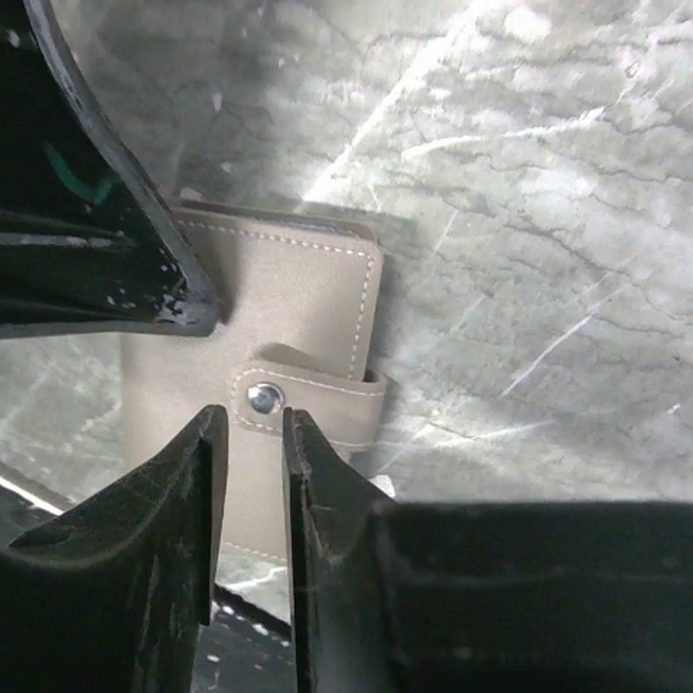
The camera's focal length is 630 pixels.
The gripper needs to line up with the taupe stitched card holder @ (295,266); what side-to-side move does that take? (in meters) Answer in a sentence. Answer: Measured left/right from the fingertips, the taupe stitched card holder sits 0.010 m to the right.
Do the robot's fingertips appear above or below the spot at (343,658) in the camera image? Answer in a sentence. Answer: In the camera image, the robot's fingertips are above the spot at (343,658).
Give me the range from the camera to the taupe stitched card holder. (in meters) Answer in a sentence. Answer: The taupe stitched card holder is at a depth of 0.166 m.
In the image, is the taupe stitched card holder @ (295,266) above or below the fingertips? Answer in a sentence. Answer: The taupe stitched card holder @ (295,266) appears above the fingertips in the image.
